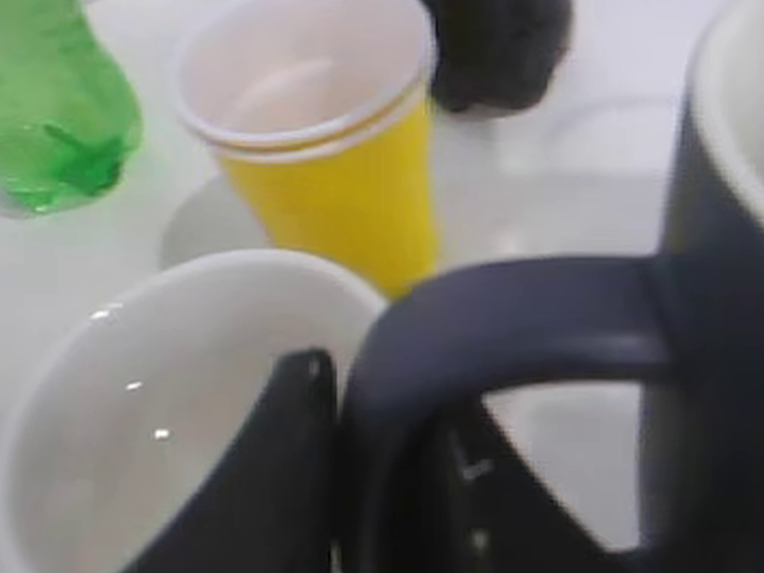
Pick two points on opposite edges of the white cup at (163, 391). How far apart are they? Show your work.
Actual span: about 7.8 cm
Endpoints: (0, 539), (313, 258)
Span in pixels = sqrt((313 - 0)^2 + (539 - 258)^2) = 421 px
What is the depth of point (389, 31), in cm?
29.7
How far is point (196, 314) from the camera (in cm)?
23.1
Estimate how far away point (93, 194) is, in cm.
38.5
